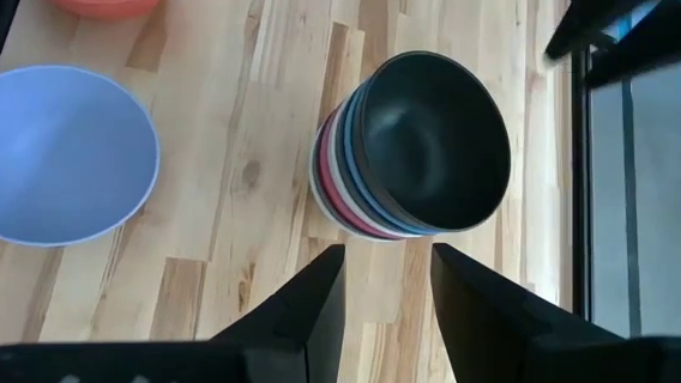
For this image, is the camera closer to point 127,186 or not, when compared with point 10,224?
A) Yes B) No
B
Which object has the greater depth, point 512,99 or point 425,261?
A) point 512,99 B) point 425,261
A
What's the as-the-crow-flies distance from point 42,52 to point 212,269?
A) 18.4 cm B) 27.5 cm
B
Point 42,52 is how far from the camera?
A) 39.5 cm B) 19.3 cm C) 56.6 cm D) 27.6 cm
A
